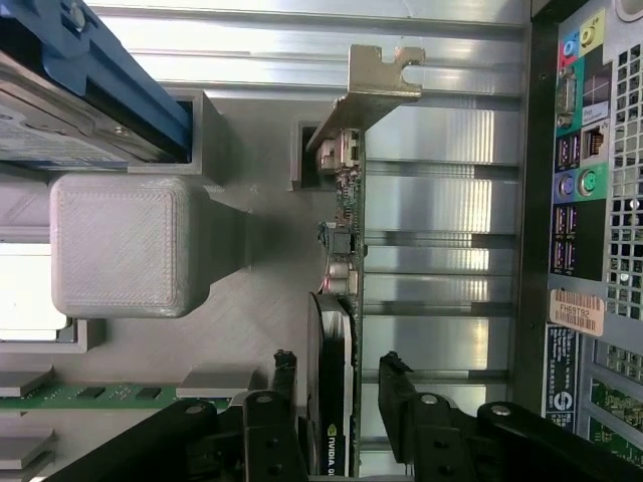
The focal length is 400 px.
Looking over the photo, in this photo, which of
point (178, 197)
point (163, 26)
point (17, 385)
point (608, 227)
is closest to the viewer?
point (178, 197)

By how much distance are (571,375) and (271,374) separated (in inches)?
6.38

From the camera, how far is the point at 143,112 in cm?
13.2

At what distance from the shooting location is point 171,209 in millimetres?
74

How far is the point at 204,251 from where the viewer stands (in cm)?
8.5

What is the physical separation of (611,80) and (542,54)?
4.6 centimetres

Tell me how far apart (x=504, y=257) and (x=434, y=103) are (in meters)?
0.10

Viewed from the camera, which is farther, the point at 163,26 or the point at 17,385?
the point at 163,26

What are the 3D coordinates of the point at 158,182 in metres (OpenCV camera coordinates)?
(-0.031, -0.012, 0.075)

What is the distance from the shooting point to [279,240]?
217 mm

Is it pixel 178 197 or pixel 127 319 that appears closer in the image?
pixel 178 197

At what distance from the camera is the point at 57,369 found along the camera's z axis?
8.36 inches

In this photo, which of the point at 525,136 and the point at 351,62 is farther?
the point at 525,136

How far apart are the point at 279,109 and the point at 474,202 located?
121 millimetres

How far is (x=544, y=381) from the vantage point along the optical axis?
211mm

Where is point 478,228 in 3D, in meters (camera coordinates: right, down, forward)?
(0.090, -0.010, 0.225)

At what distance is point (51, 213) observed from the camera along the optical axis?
2.99 inches

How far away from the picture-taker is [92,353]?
8.42 inches

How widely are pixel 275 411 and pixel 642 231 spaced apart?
0.15 m

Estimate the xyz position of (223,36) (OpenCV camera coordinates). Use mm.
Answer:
(-54, -115, 217)

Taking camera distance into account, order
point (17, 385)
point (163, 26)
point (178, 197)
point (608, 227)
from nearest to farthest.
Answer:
point (178, 197), point (608, 227), point (17, 385), point (163, 26)

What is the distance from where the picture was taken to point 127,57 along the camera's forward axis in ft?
0.38

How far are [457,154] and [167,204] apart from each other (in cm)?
18.8
